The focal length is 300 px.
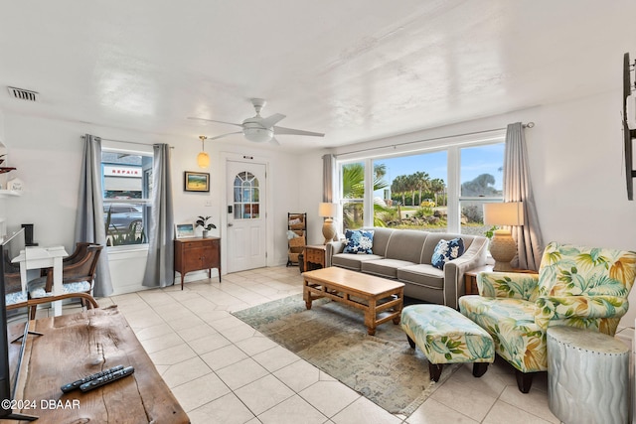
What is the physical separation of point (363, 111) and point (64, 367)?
3302mm

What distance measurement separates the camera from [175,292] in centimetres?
436

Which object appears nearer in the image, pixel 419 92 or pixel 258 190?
pixel 419 92

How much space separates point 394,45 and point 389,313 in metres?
2.64

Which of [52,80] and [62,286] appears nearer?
[52,80]

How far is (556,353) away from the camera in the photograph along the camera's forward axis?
183 cm

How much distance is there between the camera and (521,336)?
203cm

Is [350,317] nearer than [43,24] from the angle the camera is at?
No

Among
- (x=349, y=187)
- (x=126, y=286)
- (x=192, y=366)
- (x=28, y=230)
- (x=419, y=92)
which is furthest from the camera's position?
(x=349, y=187)

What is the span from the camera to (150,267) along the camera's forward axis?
14.8 ft

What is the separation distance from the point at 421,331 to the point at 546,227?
7.40 ft

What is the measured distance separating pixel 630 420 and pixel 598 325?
51cm

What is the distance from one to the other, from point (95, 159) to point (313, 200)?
361 centimetres

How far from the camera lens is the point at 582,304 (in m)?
1.88

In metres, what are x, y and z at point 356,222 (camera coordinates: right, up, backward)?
(0.71, -0.20, -5.60)

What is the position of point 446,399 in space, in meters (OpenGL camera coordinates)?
(0.85, -1.24, -1.98)

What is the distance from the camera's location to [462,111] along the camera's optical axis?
3564 mm

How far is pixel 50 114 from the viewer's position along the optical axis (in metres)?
3.59

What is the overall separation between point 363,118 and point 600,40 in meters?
2.22

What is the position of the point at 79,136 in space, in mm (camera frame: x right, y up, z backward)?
(-3156, 997, -3973)

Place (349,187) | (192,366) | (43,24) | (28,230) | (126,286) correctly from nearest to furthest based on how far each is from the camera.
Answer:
(43,24) → (192,366) → (28,230) → (126,286) → (349,187)

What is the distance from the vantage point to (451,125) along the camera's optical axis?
163 inches

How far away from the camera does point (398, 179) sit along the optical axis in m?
4.93
